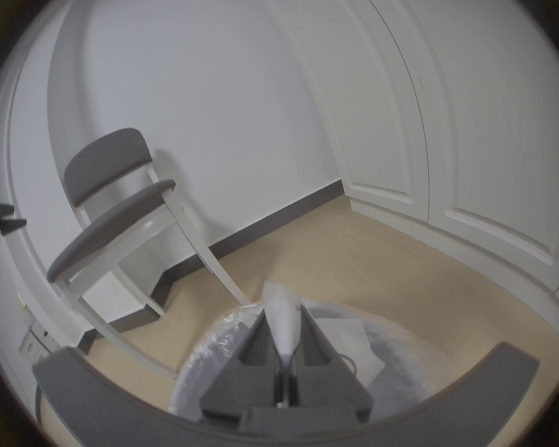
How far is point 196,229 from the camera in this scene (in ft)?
2.51

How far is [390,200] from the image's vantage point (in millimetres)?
439

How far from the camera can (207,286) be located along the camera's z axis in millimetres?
656

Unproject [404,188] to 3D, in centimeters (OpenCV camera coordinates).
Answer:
(35.3, -9.8, 36.9)

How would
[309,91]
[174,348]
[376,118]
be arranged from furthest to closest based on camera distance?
[309,91], [174,348], [376,118]

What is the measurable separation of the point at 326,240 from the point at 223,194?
1.729 ft

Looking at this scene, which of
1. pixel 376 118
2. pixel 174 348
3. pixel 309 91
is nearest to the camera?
pixel 376 118

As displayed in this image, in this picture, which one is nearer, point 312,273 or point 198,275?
point 312,273

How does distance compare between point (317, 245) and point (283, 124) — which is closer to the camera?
point (317, 245)

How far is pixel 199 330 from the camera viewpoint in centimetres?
44.6

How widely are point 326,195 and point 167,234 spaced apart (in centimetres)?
90.2

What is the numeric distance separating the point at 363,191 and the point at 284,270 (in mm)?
422

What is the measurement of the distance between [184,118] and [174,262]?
739 mm

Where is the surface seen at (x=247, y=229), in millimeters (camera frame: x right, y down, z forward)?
(-170, 32, 833)

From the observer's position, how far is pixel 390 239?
1.536ft

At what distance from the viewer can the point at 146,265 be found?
2.167 ft

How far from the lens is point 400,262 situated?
37.9 cm

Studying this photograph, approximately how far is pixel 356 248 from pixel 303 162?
1.688ft

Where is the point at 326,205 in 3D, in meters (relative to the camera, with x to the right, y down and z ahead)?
(0.271, -0.100, 0.877)

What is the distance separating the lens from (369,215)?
2.003 feet

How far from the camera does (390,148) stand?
349 millimetres

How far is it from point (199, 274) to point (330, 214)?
762mm

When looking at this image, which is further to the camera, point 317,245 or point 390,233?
point 317,245
